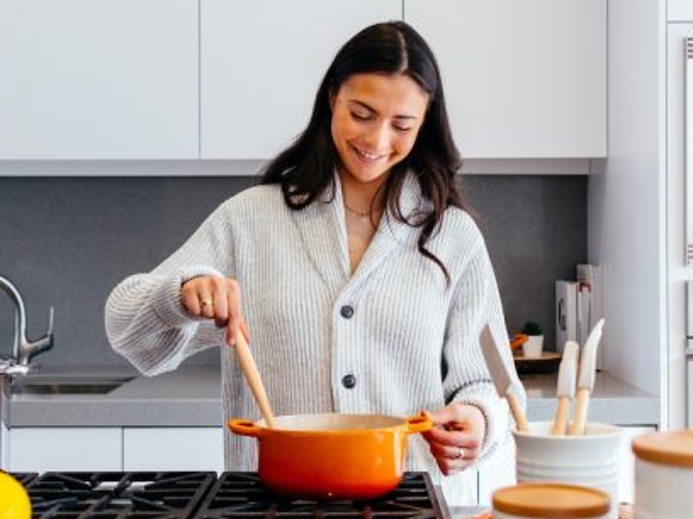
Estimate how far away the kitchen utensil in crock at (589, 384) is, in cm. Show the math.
Edges: (598, 320), (578, 435)
Actual span ≈ 9.2 cm
Apparent span = √((598 - 578)² + (435 - 320)²) = 117 px
Focal length ≈ 1120 px
Depth = focal length × actual span / apparent span = 1120 × 9.2 / 117 = 88.1 cm
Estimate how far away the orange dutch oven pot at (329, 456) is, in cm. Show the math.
Edges: (227, 427), (432, 425)
Actual span ≈ 20.8 cm
Apparent span = √((432 - 227)² + (427 - 425)²) = 205 px
Depth = focal length × actual span / apparent span = 1120 × 20.8 / 205 = 113.6 cm
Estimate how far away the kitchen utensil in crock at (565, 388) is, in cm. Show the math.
Edges: (571, 341), (560, 435)
Actual span ≈ 7.5 cm
Apparent span = √((571 - 560)² + (435 - 341)²) = 95 px
Depth = focal length × actual span / apparent span = 1120 × 7.5 / 95 = 88.4 cm
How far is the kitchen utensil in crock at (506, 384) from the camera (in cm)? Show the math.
Edges: (483, 327), (526, 431)
Actual span ≈ 9.7 cm
Apparent span = √((526 - 483)² + (431 - 327)²) = 113 px
Depth = focal length × actual span / apparent span = 1120 × 9.7 / 113 = 96.1 cm
